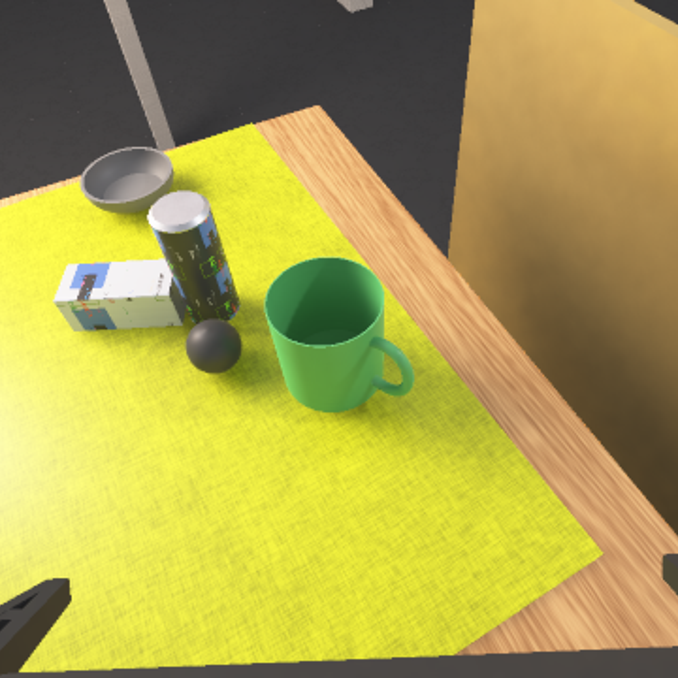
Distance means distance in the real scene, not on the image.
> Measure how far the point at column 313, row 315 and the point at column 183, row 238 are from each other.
0.137 m.
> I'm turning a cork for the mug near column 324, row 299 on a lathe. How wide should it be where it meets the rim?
0.095 m.
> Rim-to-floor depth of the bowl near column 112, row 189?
0.026 m.
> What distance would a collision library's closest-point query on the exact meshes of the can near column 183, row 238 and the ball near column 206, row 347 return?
0.017 m.
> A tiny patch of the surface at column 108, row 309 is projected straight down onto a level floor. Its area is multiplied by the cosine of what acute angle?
90°.
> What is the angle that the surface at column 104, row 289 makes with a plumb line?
88°.
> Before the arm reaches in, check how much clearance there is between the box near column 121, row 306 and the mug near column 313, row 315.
0.118 m.
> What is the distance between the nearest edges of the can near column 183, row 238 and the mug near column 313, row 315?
0.073 m.
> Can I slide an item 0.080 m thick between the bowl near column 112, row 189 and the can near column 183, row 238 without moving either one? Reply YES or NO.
YES.
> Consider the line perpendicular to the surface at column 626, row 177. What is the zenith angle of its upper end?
90°.
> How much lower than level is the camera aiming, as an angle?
52°.
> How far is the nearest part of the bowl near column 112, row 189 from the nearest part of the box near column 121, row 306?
0.109 m.
